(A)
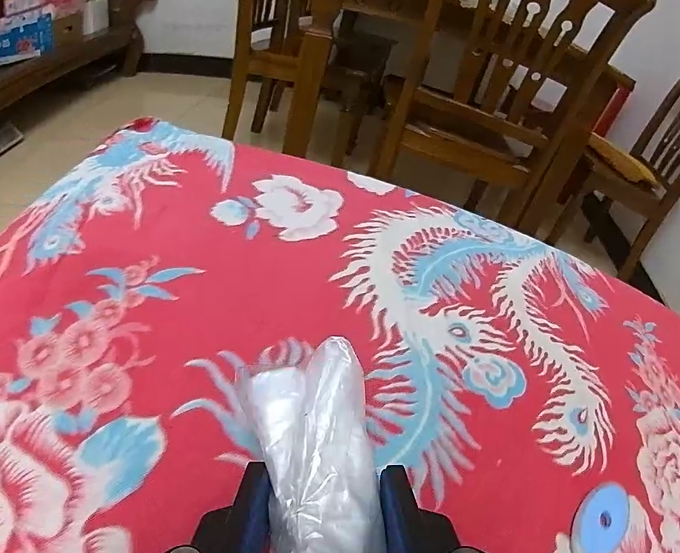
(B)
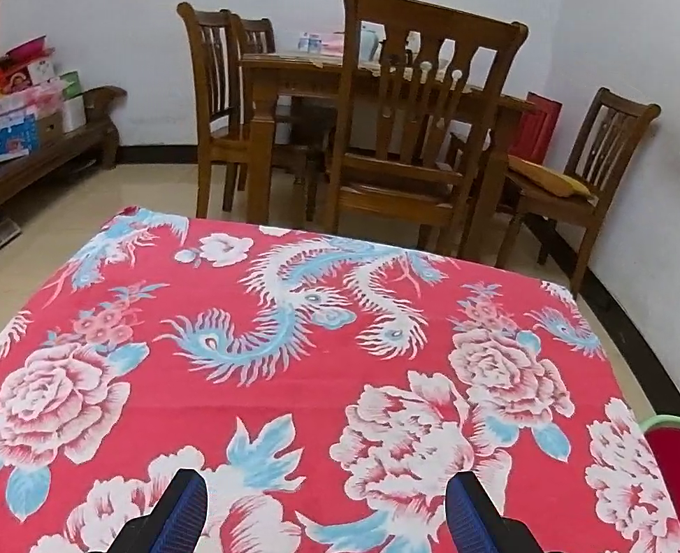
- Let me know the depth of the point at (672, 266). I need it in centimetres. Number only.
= 118.8
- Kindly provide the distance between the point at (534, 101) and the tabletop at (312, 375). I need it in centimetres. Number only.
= 227.6
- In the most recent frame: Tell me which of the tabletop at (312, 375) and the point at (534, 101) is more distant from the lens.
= point at (534, 101)
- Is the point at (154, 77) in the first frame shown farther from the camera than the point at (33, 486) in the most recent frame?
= Yes
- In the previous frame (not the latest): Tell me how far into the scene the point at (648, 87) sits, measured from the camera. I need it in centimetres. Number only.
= 152.0
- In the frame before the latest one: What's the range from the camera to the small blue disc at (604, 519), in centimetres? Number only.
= 15.0
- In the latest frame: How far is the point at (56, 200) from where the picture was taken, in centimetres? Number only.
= 195.7
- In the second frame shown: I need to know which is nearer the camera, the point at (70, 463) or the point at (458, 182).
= point at (70, 463)
